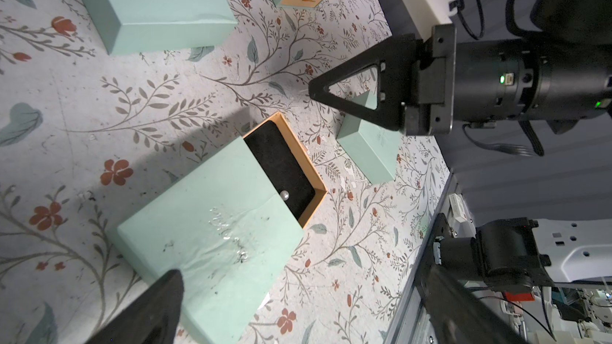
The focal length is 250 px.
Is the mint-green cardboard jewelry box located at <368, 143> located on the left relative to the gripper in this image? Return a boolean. False
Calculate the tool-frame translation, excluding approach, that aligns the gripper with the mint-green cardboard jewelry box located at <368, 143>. Right 0.085m, down 0.060m
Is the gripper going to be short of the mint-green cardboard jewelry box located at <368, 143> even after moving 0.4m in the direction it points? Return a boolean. False
